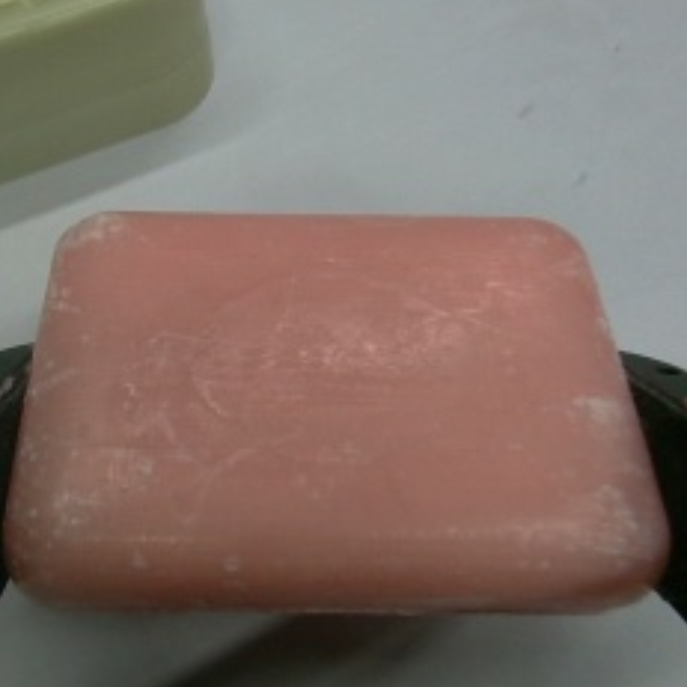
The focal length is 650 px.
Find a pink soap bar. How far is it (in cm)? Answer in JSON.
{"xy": [331, 423], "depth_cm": 7.2}
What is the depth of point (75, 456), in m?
0.070
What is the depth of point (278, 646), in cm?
10.3
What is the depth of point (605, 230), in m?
0.139
